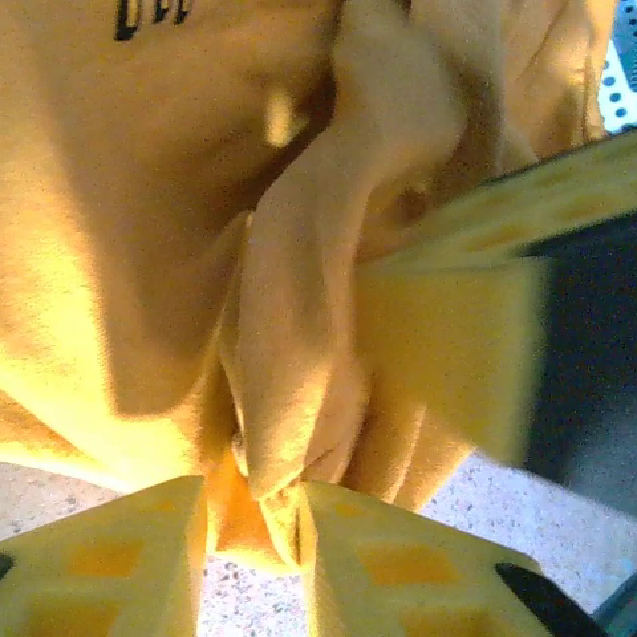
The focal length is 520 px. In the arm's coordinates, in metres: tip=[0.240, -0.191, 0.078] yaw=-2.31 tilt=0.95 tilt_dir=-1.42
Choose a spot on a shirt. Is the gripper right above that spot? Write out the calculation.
Shirt: at (285, 360)
Where the gripper would land: (243, 506)
Error right in the image ≈ 0.002 m
Error up in the image ≈ 0.026 m
Image right, in the arm's axes = (cos(yaw), sin(yaw)) = (cos(-2.31), sin(-2.31)) = (-0.674, -0.739)
Image up, in the arm's axes = (-sin(yaw), cos(yaw)) = (0.739, -0.674)
Move = error right × image right + error up × image up = 0.002 × (-0.674, -0.739) + 0.026 × (0.739, -0.674) = (0.018, -0.019) m
Target = tip + move = (0.240, -0.191) + (0.018, -0.019) = (0.258, -0.210) m
Distance to move = √(0.018² + (-0.019)²) = 0.026 m
Lined up (within 0.02 m)? 0.026 ≥ 0.02, so no
